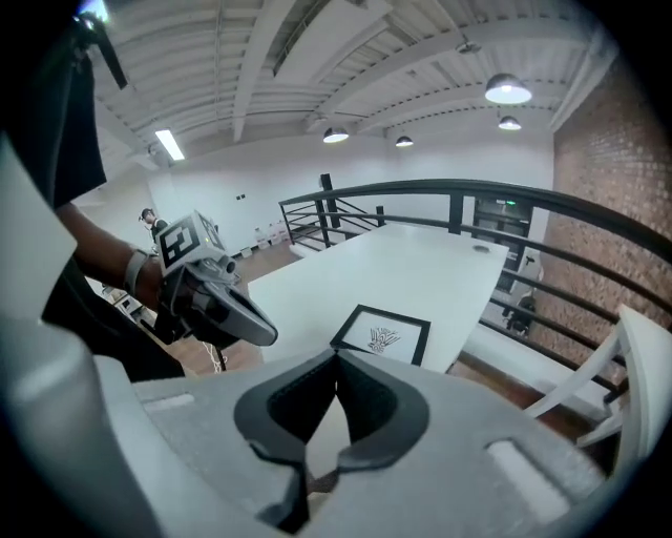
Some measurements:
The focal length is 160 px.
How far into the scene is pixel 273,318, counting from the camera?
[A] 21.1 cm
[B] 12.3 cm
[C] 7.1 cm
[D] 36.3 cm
D
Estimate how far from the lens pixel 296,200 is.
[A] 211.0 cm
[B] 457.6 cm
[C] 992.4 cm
A
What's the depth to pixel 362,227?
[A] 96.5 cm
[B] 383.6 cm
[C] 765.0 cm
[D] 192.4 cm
B
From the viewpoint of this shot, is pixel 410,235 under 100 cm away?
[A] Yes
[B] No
A
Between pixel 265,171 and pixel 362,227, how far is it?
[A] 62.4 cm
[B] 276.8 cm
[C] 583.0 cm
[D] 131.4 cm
B
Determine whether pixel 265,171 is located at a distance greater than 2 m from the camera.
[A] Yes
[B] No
A
